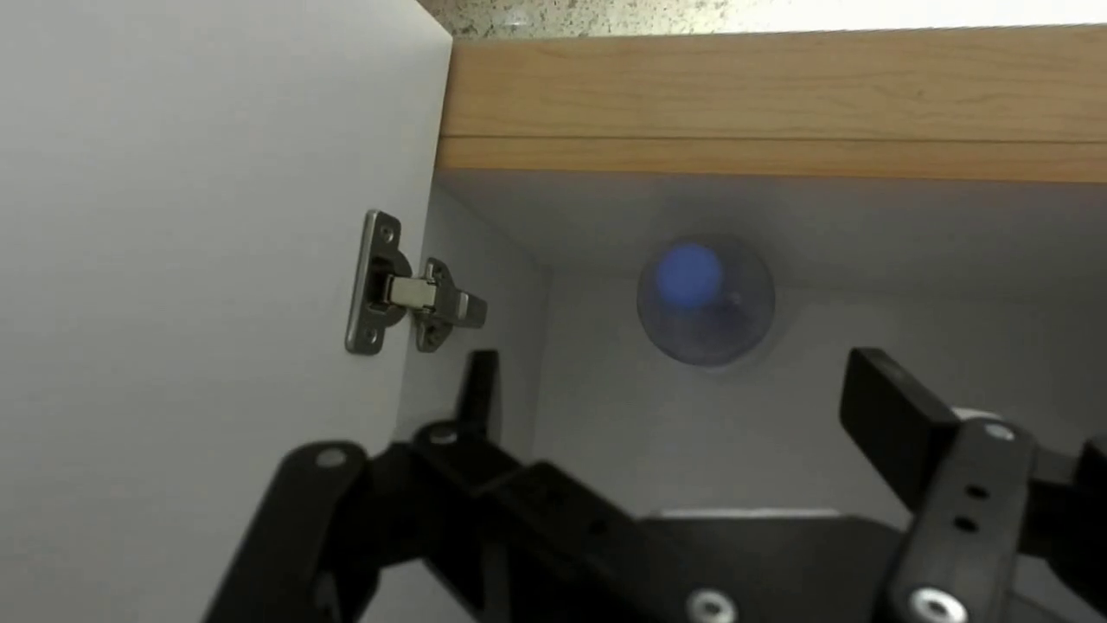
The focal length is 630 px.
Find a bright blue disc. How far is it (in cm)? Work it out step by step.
Position in the image: (688, 274)
Edges: (655, 282), (722, 269)
Apparent size = sqrt((722 - 655)^2 + (282 - 269)^2) = 68 px
True size: about 3.2 cm
Distance from the camera = focal length * true size / apparent size = 630 * 3.2 / 68 = 29.6 cm
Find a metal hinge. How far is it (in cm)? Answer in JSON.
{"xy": [410, 294], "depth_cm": 29.1}
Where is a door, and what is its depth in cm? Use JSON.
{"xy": [191, 217], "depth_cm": 19.0}
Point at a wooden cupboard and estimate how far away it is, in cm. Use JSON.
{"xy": [770, 100], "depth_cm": 28.2}
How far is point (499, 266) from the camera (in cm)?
44.4
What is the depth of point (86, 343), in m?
0.164
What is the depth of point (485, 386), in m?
0.135
